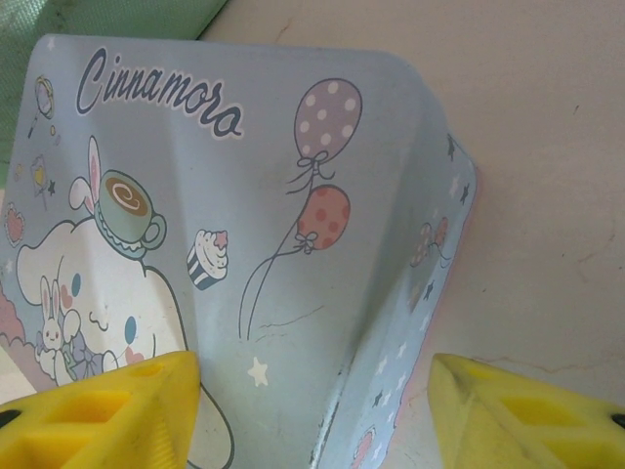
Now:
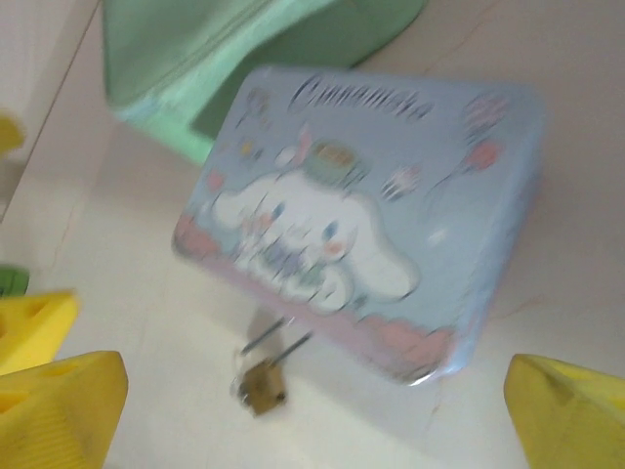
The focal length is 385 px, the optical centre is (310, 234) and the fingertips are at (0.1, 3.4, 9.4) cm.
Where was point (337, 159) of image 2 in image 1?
[129, 208]
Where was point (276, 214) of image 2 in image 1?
[75, 290]
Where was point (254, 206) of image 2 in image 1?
[53, 273]
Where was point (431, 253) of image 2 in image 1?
[251, 402]
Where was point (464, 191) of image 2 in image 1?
[296, 293]
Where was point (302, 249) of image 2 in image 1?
[103, 353]
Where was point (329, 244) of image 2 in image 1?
[130, 353]
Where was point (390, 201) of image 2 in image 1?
[198, 289]
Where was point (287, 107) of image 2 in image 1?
[76, 103]
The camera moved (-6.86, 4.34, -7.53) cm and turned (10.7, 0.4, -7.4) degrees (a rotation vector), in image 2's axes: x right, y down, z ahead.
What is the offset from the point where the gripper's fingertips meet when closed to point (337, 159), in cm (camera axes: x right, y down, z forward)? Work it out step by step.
In image 1: (129, 208)
Lens distortion: small
Without the rotation = (129, 208) rotated by (-10.7, -0.4, 7.4) degrees = (126, 257)
Parallax in x = 126 - 337 = -211 px
Pixels from centre = 126 - 310 = -184 px
Depth = (focal length * move right - pixels from centre * move ahead) / parallax = (385 * (-6.86) - (-184) * (-7.53)) / (-211) = (-2641.1 - 1385.52) / (-211) = -4026.62 / (-211) = 19.1 cm
Right of the camera = (x - centre x) * depth / focal length = (337 - 310) * 19.1 / 385 = 1.3 cm
Down from the camera = (y - centre y) * depth / focal length = (159 - 234) * 19.1 / 385 = -3.7 cm
From the fingertips = (right, down, depth) - fingertips = (1.3, -3.7, 19.1) - (0.1, 3.4, 9.4) = (1.2, -7.1, 9.7) cm
Between the fingers? no
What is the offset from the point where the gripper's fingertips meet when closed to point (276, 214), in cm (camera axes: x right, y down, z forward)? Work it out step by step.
In image 1: (75, 290)
Lens distortion: small
Without the rotation = (75, 290) rotated by (-10.7, -0.4, 7.4) degrees = (52, 334)
Parallax in x = 52 - 276 = -224 px
Pixels from centre = 52 - 310 = -258 px
Depth = (focal length * move right - pixels from centre * move ahead) / parallax = (385 * (-6.86) - (-258) * (-7.53)) / (-224) = (-2641.1 - 1942.74) / (-224) = -4583.84 / (-224) = 20.5 cm
Right of the camera = (x - centre x) * depth / focal length = (276 - 310) * 20.5 / 385 = -1.8 cm
Down from the camera = (y - centre y) * depth / focal length = (214 - 234) * 20.5 / 385 = -1.1 cm
From the fingertips = (right, down, depth) - fingertips = (-1.8, -1.1, 20.5) - (0.1, 3.4, 9.4) = (-1.9, -4.5, 11.1) cm
Between the fingers? no
